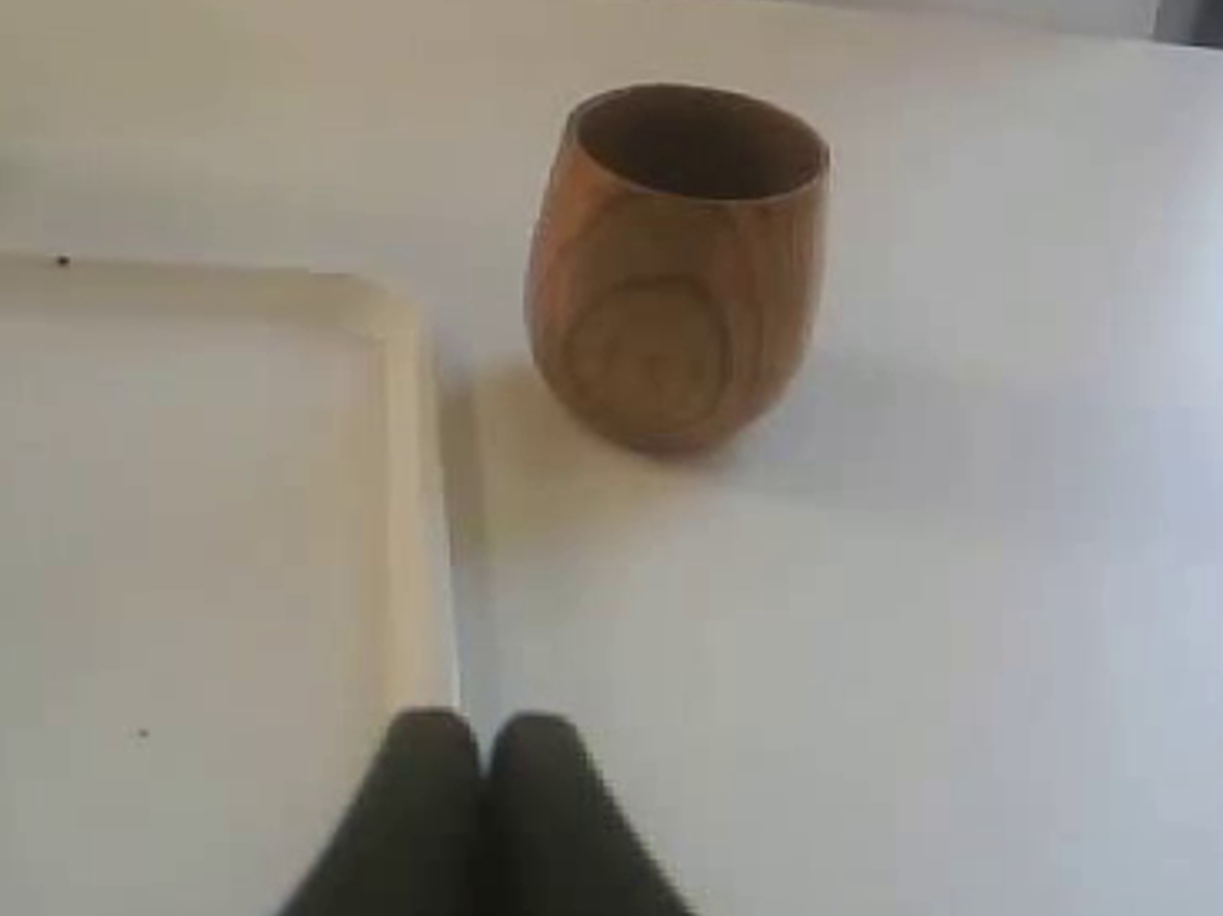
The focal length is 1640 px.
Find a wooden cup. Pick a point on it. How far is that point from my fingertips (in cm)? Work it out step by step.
Where the fingertips would meet: at (487, 901), depth ≈ 12.0 cm
Wooden cup: at (681, 231), depth ≈ 39.2 cm
Forward = object depth - fingertip depth = 39.2 - 12.0 = 27.2 cm
Right of the fingertips ≈ 5.0 cm
Down from the fingertips ≈ -8.4 cm
Distance = √(forward² + right² + down²) = √(27.2² + 5.0² + (-8.4)²) = 28.9 cm
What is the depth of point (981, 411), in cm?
46.6
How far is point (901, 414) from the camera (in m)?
0.461
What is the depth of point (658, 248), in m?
0.396
